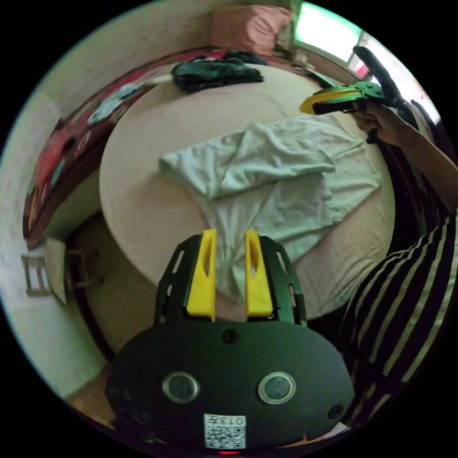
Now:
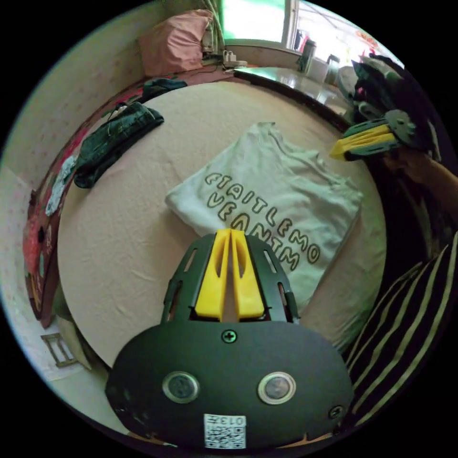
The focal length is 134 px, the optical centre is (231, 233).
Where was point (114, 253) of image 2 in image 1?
[221, 131]
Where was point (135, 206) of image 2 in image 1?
[250, 113]
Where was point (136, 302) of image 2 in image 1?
[238, 166]
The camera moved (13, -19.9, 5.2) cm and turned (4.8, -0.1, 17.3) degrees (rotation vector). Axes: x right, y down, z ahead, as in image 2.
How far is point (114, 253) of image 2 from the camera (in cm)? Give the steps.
Same point in image 1: (221, 131)
Lens distortion: too large to triangulate
Estimated depth ≈ 17.9 cm
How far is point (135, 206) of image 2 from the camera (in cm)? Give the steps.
Same point in image 1: (250, 113)
Lens distortion: too large to triangulate
Estimated depth ≈ 19.5 cm
